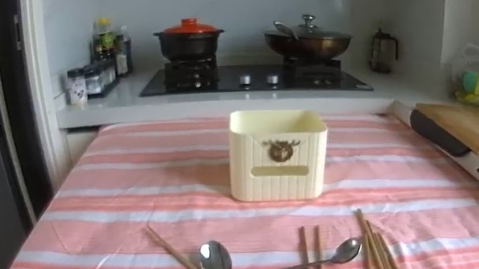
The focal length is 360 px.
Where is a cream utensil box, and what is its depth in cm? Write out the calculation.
Position in the image: (275, 149)
Edge pixels: (230, 156), (325, 156)
Size in pixels = 325 - 230 = 95 px
Real size: about 15.7 cm
Depth = focal length * real size / size in pixels = 360 * 15.7 / 95 = 59.5 cm
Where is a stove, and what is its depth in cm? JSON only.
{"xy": [199, 76], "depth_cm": 118.2}
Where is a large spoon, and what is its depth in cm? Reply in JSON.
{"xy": [349, 248], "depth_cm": 46.0}
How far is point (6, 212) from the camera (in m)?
1.014
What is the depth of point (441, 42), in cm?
103.0
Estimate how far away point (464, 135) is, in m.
0.692
